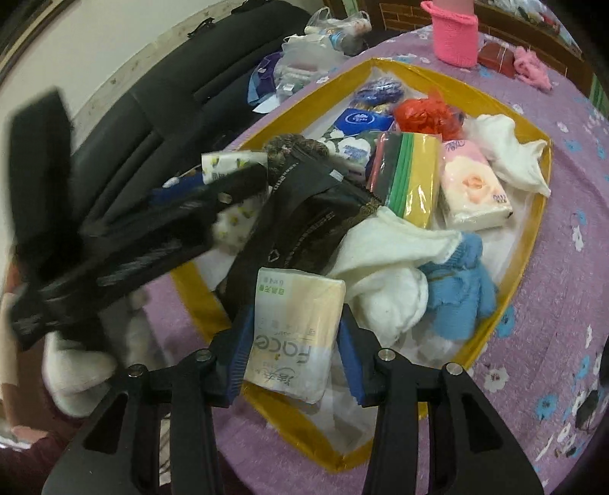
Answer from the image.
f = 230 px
Question: Can you tell me which is farther away, the blue knitted glove at <457, 297> or the spot at pixel <224, 257>?
Answer: spot at pixel <224, 257>

Question: Taking depth into account, what's the distance between the spot at pixel <171, 142> and the blue knitted glove at <457, 297> (centimetres)? Number only.
Answer: 100.0

Question: Taking the cream tissue pack at <294, 330> as the closer one, how much farther is the lemon-print tissue pack at <231, 162> (centimetres)? Number only.
Answer: 4.5

Question: Order the white cloth at <384, 266> and the black foil pouch at <304, 217> by distance to the camera: which is closest?
Answer: white cloth

Question: Where along the depth axis is the red bag at <422, 113>, counting from the camera (centimetres)? Number only.
Answer: 15.9

